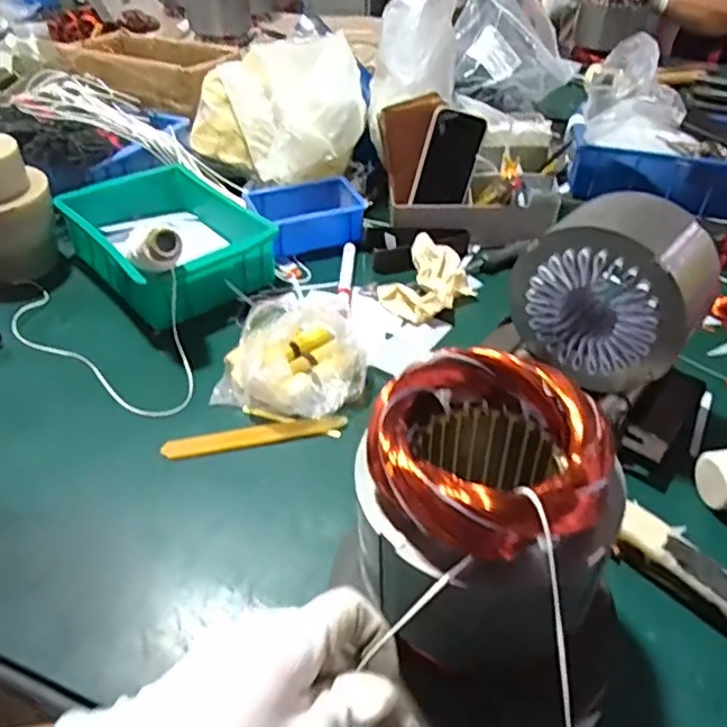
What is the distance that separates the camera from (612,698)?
39.8 cm

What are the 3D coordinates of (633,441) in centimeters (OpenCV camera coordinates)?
(23.4, 6.8, 54.4)

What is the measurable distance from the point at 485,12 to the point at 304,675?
117.6 centimetres

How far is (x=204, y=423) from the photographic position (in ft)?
1.932

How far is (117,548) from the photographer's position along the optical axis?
49.8 centimetres

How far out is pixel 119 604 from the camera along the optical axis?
18.47 inches

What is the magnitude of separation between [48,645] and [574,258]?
1.623 ft

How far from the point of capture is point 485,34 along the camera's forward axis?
111.6 cm

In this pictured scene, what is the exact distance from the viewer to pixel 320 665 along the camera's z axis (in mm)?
293

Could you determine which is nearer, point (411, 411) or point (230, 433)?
point (411, 411)

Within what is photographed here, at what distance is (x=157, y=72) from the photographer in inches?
37.49

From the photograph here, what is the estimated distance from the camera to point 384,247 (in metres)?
0.788

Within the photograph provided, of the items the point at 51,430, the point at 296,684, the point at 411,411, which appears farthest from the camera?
the point at 51,430

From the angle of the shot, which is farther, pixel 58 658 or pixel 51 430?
pixel 51 430

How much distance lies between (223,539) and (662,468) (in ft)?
1.258

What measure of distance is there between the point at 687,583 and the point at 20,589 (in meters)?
0.490

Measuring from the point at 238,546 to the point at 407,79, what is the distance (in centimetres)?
63.0

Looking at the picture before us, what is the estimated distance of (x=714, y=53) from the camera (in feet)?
6.046

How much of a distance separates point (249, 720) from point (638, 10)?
1.604m

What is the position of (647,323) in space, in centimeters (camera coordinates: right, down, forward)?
(22.8, -3.2, 50.3)

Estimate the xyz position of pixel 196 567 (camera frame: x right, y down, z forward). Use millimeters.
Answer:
(-129, 158, 488)

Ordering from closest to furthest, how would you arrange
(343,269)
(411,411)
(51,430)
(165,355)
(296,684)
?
(296,684)
(411,411)
(51,430)
(165,355)
(343,269)

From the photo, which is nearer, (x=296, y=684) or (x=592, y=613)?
(x=296, y=684)
